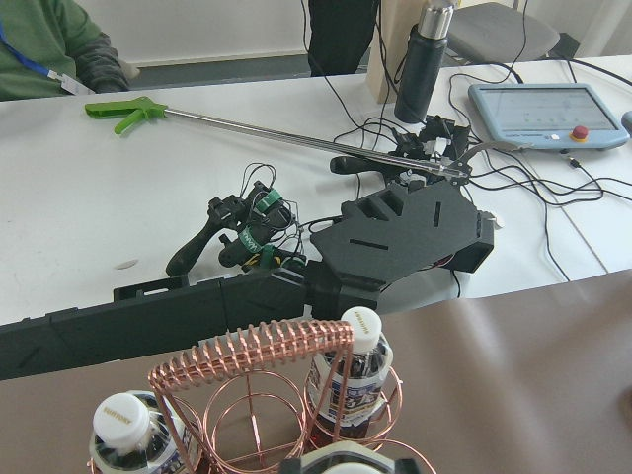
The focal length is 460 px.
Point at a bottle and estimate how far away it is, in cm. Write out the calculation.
Location: (429, 35)
Endpoints: (406, 56), (441, 64)
Apparent size = sqrt((441 - 406)**2 + (64 - 56)**2) = 36 px
Physical size ~ 7.1 cm
Depth = focal length * physical size / apparent size = 460 * 7.1 / 36 = 90.7 cm
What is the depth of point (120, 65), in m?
1.254
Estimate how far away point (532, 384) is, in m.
0.539
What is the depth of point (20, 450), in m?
0.465
